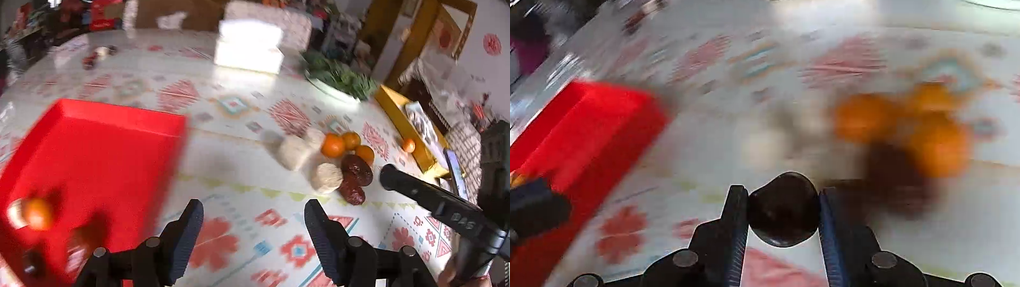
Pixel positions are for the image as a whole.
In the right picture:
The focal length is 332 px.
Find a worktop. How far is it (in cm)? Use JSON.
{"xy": [972, 238], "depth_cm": 14.0}
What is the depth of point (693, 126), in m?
0.288
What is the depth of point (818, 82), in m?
0.275
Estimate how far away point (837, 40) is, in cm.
31.3
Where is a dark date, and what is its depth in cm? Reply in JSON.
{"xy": [781, 211], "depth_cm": 11.2}
